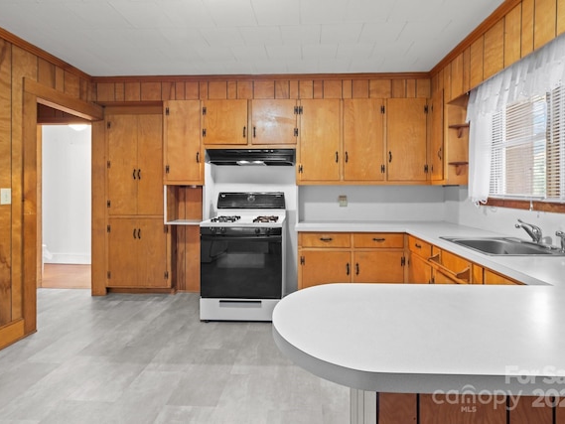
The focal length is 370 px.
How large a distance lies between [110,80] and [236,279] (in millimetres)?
2560

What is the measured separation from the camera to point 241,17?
2559 millimetres

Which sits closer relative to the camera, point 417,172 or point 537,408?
point 537,408

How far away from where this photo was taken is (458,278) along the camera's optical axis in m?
2.30

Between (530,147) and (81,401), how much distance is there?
10.8 ft

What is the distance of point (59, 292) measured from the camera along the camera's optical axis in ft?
14.7

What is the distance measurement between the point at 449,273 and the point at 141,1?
2.69 m

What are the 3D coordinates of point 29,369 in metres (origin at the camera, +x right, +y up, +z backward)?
(-1.70, -1.06, -2.49)

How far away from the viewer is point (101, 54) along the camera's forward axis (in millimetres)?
3278

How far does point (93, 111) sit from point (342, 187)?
286cm

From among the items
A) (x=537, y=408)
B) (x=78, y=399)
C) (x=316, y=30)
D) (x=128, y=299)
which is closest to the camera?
(x=537, y=408)

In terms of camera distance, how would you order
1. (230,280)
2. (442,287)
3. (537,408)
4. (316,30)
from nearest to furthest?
(537,408) < (442,287) < (316,30) < (230,280)

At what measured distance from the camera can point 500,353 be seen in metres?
0.68

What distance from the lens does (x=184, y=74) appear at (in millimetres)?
3849

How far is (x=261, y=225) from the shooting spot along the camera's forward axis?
343 cm

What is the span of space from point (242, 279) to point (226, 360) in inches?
37.4

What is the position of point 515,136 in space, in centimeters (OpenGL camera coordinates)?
(175, 57, -271)

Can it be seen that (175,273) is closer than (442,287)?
No

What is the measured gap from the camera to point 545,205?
2.36 metres

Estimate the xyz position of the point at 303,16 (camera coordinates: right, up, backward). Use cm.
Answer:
(15, 136, -254)

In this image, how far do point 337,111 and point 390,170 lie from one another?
83 centimetres

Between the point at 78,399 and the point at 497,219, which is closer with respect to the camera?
the point at 78,399

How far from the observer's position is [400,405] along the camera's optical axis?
2.59 ft
